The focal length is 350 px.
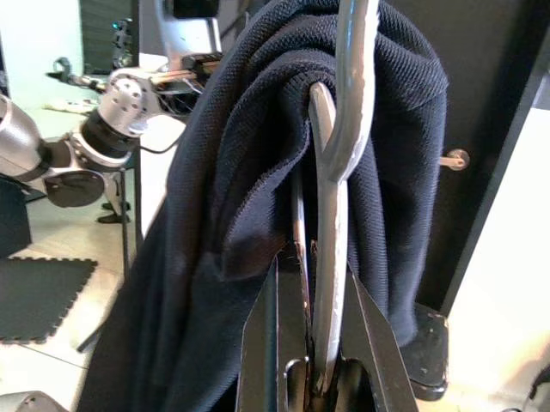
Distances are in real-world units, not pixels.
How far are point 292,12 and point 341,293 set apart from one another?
0.07 metres

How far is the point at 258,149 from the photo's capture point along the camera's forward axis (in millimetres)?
91

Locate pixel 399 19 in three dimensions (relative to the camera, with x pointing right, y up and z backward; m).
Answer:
(0.034, 0.050, -0.094)

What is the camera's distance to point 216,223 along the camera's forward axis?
0.348 feet

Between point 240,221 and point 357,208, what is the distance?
3.3 cm

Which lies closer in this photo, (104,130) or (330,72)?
(330,72)

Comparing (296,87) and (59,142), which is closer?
(296,87)

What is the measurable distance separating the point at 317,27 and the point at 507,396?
138.4cm

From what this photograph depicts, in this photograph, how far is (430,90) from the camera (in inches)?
3.86

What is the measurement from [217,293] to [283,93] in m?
0.07

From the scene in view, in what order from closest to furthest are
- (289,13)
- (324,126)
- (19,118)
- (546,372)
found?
(324,126), (289,13), (19,118), (546,372)

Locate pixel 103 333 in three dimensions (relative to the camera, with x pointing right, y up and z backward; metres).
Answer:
(-0.079, -0.061, -0.160)

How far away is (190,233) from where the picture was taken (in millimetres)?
112

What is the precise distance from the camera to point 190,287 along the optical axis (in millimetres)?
119

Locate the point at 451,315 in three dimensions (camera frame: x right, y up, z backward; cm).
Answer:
(54.7, -35.0, -106.1)

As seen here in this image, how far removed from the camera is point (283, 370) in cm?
6.0

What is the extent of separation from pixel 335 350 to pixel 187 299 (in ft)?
0.22

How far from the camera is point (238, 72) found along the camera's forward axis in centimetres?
9.4

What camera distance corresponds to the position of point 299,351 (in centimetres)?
6.3

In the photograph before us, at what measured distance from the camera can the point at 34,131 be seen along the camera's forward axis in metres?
0.36

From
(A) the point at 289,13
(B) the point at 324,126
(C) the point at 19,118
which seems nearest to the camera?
(B) the point at 324,126

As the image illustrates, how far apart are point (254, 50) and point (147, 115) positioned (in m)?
0.33

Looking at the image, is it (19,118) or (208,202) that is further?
(19,118)
